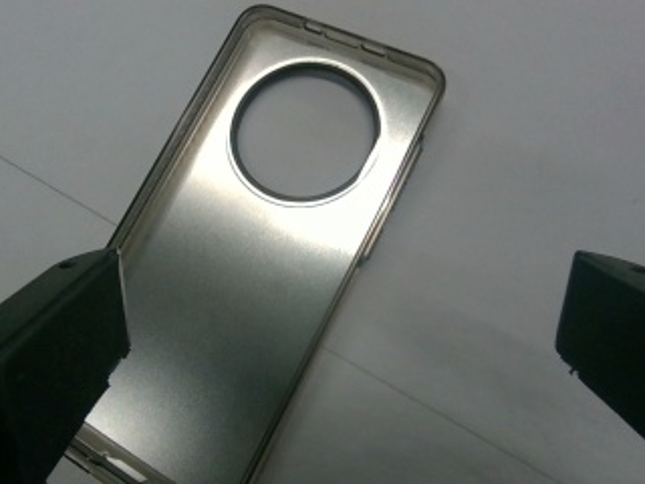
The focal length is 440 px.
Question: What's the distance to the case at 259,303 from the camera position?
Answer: 0.147 m

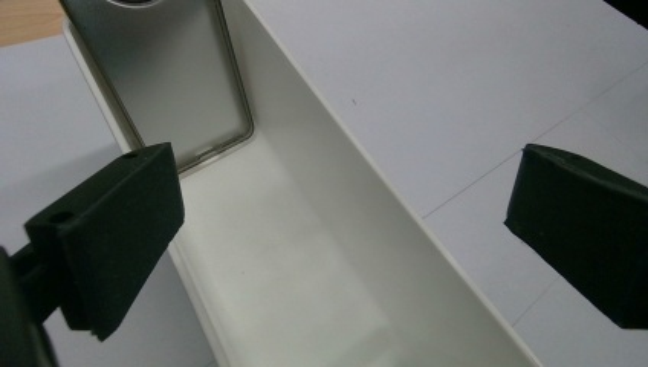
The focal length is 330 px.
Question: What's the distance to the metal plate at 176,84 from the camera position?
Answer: 0.213 m

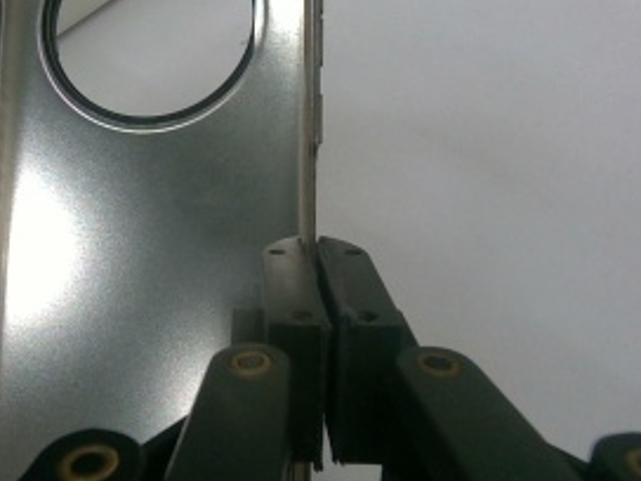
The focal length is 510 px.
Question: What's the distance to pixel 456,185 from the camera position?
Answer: 0.237 m

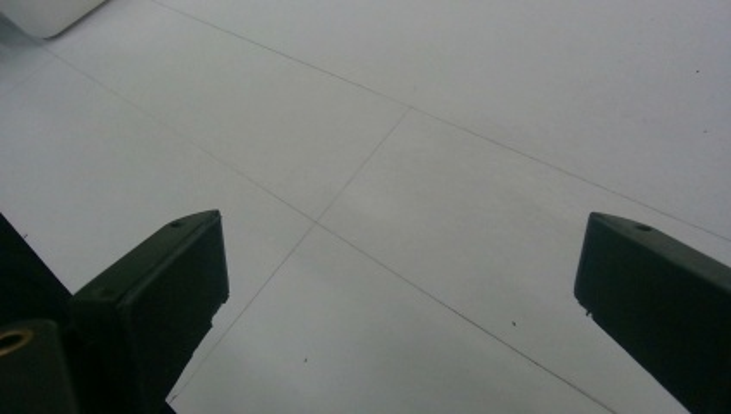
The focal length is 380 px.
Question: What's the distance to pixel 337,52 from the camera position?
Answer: 0.267 m

